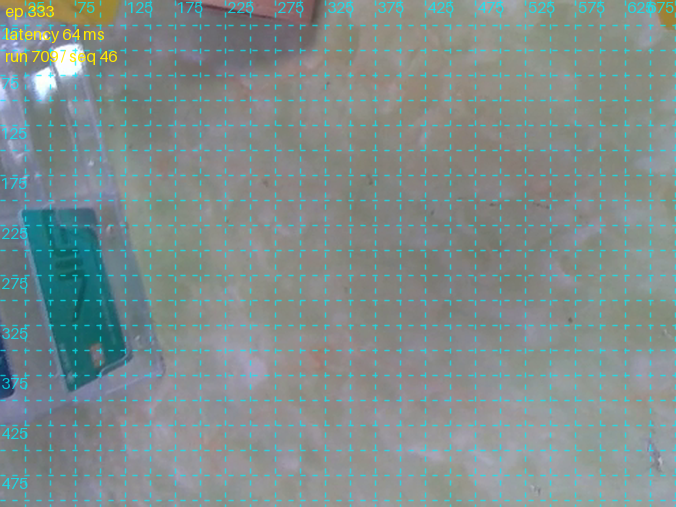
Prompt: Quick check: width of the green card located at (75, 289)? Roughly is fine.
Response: 32 millimetres

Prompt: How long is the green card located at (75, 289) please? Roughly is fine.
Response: 87 millimetres

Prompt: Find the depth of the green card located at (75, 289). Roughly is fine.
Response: 266 millimetres

